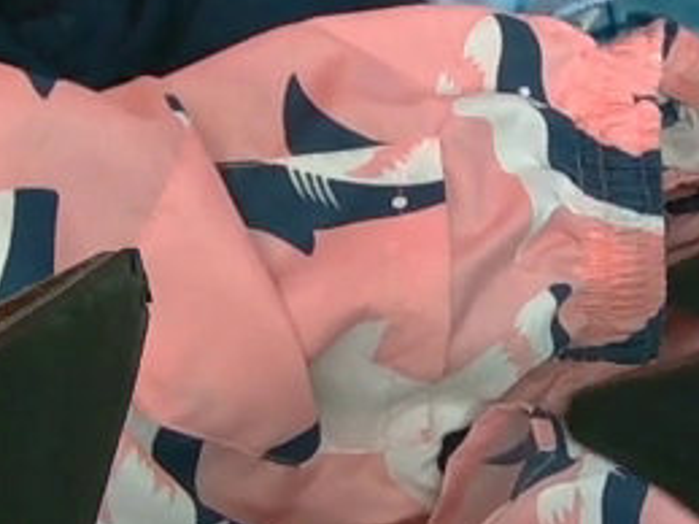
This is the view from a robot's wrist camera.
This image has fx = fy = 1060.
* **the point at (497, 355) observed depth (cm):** 29.3
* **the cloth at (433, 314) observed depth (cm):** 27.8
